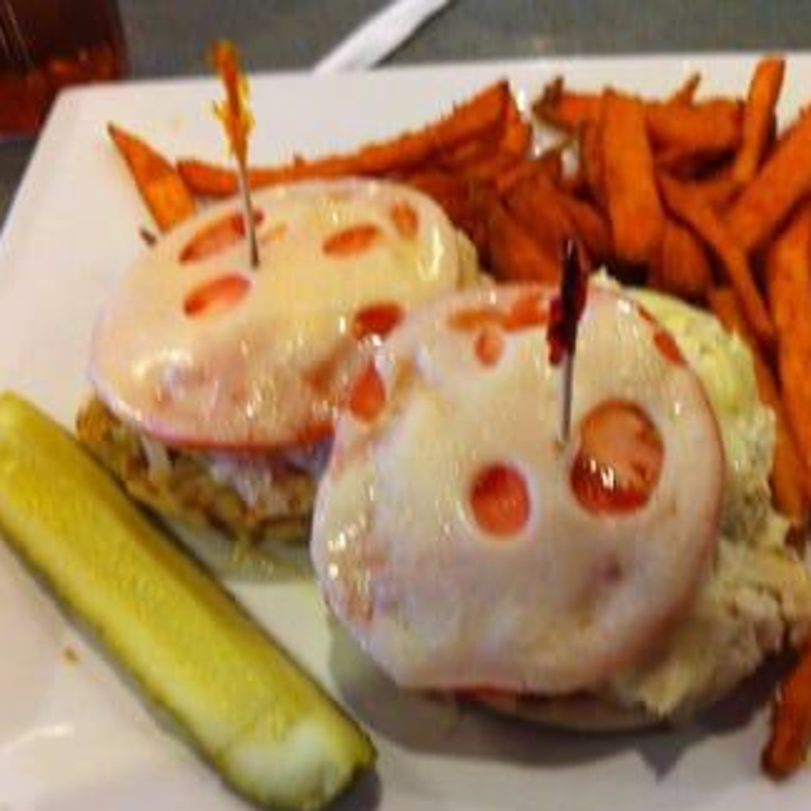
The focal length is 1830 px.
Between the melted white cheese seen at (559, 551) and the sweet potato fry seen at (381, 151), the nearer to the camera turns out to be the melted white cheese.
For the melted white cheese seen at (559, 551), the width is 0.083 meters.
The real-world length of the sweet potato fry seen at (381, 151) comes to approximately 0.083 meters.
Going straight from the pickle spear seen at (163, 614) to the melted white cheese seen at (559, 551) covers 0.093 meters.
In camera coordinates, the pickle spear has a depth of 0.392 meters.
